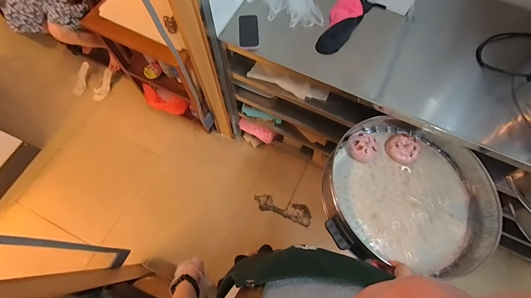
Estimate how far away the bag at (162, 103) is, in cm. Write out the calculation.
Opposite edges: (143, 90), (188, 108)
True span ≈ 30.3 cm
Apparent span = √((188 − 143)² + (108 − 90)²) = 48 px
Focal length ≈ 260 px
Depth = focal length × true span / apparent span = 260 × 30.3 / 48 = 164.1 cm
